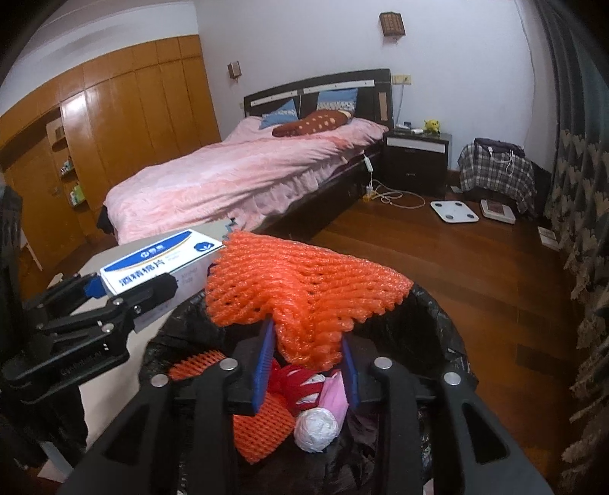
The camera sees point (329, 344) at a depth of 104 mm.
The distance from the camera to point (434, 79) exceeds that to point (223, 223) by 700 mm.
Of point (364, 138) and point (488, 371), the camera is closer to point (488, 371).
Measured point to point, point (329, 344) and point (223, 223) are 493 mm apart.
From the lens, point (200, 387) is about 64 mm away.
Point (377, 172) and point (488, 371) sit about 1555 mm from each other.
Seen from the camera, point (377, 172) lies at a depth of 1677 mm.
